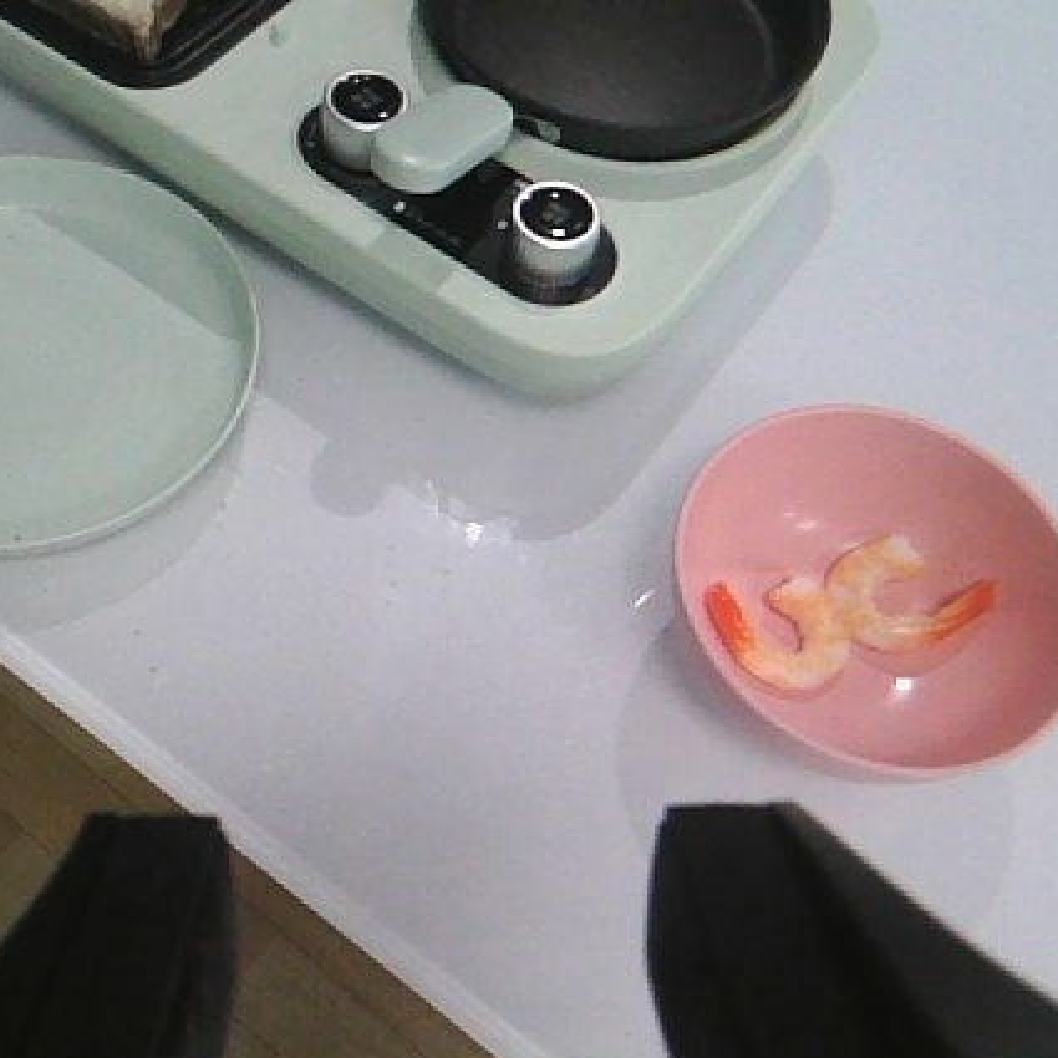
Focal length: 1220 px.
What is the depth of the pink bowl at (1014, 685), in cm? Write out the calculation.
Physical span ≈ 13.0 cm
Opposite edges: (706, 464), (1054, 718)
Span in the image = √((1054 - 706)² + (718 - 464)²) = 431 px
Depth = focal length × physical span / span in the image = 1220 × 13.0 / 431 = 36.8 cm
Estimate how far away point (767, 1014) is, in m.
0.083
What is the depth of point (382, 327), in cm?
49.7
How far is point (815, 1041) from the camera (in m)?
0.081
